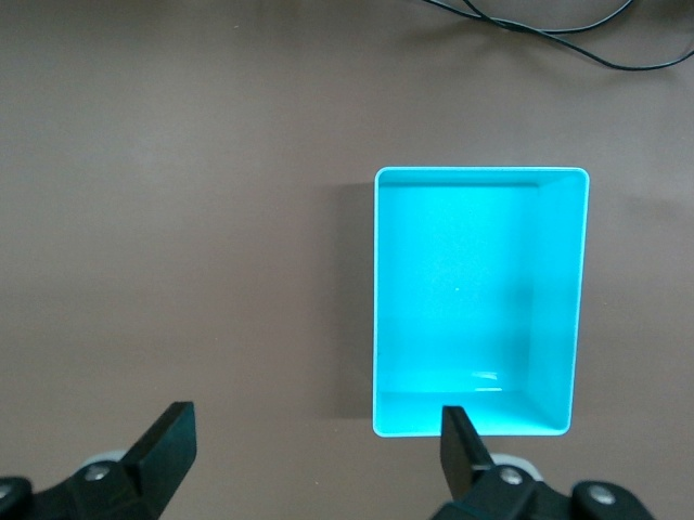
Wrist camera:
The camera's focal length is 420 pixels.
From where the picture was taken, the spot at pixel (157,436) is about 0.124 meters away.
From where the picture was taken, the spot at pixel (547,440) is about 0.603 meters away.
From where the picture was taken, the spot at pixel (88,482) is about 0.101 meters away.
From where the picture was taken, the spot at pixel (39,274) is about 0.571 meters away.
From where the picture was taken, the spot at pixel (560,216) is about 0.497 meters away.
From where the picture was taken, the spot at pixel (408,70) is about 0.543 meters away.
